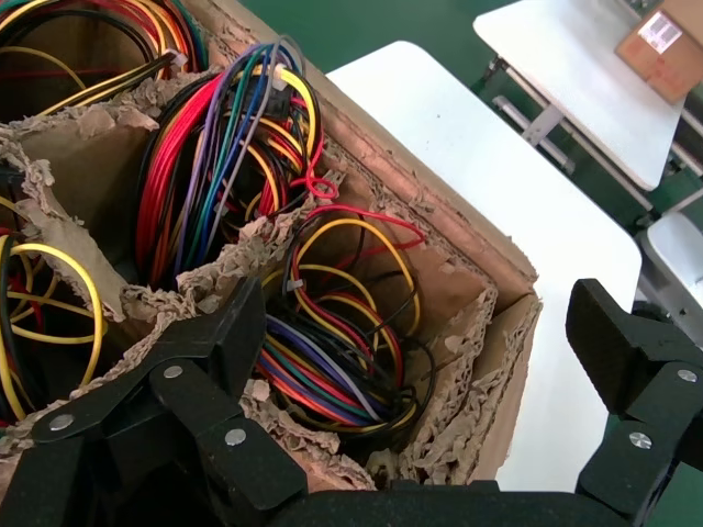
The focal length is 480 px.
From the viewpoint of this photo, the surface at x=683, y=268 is 154.7 cm away.
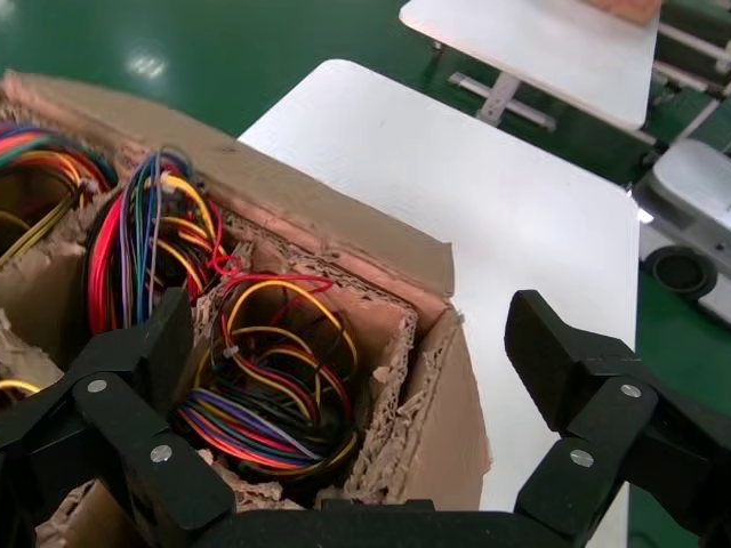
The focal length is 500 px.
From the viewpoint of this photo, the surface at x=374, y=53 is 235.0 cm away.
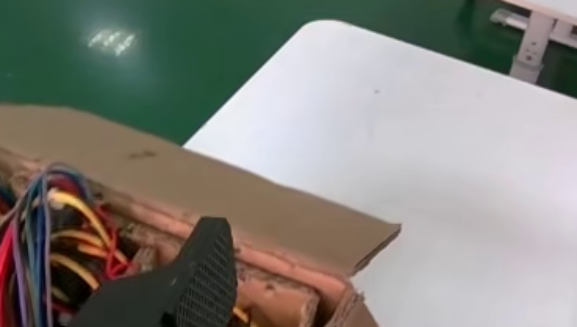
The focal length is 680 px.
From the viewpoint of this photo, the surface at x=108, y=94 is 202.8 cm away.
